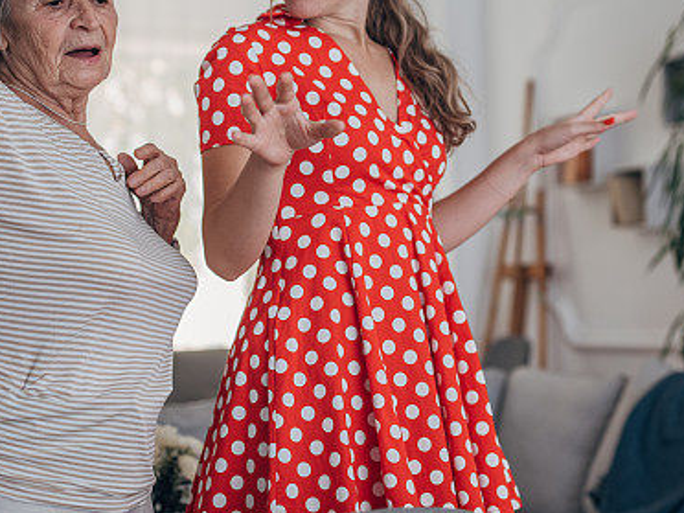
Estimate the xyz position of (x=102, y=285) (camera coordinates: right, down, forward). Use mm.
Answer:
(-237, 29, 1177)

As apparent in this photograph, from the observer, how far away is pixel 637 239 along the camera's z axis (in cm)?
467

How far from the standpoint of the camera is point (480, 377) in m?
1.47

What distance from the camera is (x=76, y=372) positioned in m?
1.16

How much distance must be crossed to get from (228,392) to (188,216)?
158 inches

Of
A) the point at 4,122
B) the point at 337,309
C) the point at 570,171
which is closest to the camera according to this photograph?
the point at 4,122

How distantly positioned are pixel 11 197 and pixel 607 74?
405 centimetres

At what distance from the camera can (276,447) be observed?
4.35ft

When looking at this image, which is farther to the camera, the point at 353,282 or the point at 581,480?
the point at 581,480

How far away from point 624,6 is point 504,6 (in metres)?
1.05

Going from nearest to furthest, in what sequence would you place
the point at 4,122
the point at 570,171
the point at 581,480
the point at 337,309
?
1. the point at 4,122
2. the point at 337,309
3. the point at 581,480
4. the point at 570,171

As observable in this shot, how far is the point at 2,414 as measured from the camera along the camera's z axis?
1.13 meters

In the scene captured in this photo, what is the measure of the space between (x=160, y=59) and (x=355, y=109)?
4217mm

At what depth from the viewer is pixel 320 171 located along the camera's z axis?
1.39 m

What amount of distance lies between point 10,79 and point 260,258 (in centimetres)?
36

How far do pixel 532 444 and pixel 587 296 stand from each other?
140cm

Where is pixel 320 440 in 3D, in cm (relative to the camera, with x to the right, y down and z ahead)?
(-2, 21, 135)

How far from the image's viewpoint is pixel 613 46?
4804mm

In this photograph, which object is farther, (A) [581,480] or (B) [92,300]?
(A) [581,480]

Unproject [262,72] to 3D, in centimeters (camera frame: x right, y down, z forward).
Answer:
(-9, -21, 136)

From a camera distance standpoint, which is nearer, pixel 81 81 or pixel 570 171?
pixel 81 81

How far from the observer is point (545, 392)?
3844 mm

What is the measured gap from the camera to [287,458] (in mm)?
1328
